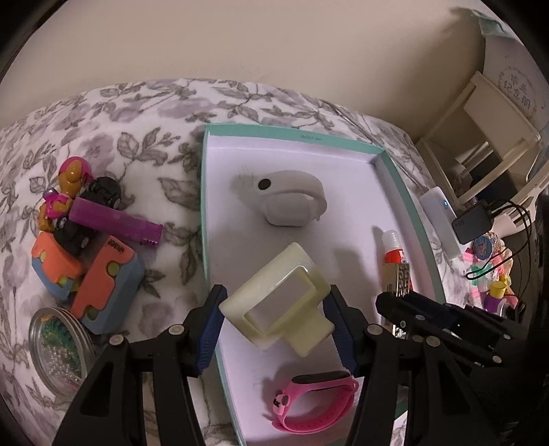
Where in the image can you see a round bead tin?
(58, 347)

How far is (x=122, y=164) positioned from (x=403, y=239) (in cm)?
32.6

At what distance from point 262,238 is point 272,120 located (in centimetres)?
17.1

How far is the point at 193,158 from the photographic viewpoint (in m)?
0.19

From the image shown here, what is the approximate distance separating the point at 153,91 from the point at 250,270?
304 millimetres

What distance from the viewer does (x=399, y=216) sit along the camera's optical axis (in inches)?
9.17

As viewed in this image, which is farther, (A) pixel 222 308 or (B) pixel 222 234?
(B) pixel 222 234

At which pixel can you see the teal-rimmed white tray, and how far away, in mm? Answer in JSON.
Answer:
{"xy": [292, 136], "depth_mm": 209}

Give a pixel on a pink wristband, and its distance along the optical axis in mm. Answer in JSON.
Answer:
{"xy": [314, 404], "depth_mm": 124}

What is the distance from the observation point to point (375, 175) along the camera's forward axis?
0.842 ft

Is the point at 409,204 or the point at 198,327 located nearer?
the point at 198,327

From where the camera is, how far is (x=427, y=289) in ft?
0.63

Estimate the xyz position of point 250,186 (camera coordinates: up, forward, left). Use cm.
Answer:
(4.5, 19.0, 2.1)

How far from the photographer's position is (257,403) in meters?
0.12

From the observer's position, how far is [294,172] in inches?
5.89

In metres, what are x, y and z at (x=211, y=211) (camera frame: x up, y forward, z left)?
(0.021, 0.169, 0.052)

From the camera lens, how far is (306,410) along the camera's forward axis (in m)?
0.12

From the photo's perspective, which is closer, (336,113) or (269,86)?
(269,86)

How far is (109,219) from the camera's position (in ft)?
0.40

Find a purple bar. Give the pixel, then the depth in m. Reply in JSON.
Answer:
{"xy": [113, 219], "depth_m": 0.123}

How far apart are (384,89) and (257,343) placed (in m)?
0.48
